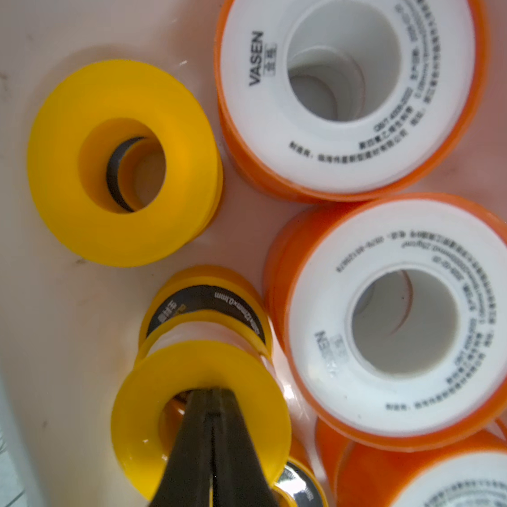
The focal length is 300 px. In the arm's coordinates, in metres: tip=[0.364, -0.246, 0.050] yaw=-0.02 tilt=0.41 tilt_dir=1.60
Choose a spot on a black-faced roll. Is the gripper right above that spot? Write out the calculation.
Black-faced roll: at (205, 299)
Spot straight below the gripper: (219, 405)
Offset right in the image ≈ -0.006 m
Offset up in the image ≈ 0.028 m
Image right, in the arm's axes = (cos(yaw), sin(yaw)) = (cos(-0.02), sin(-0.02)) = (1.000, -0.020)
Image up, in the arm's axes = (-sin(yaw), cos(yaw)) = (0.020, 1.000)
Move = offset right · image right + offset up · image up = -0.006 · (1.000, -0.020) + 0.028 · (0.020, 1.000) = (-0.005, 0.028) m
Goal = tip + move = (0.364, -0.246) + (-0.005, 0.028) = (0.359, -0.218) m
Distance to move = √((-0.005)² + 0.028²) = 0.028 m
Lined up (within 0.02 m)? 0.028 ≥ 0.02, so no
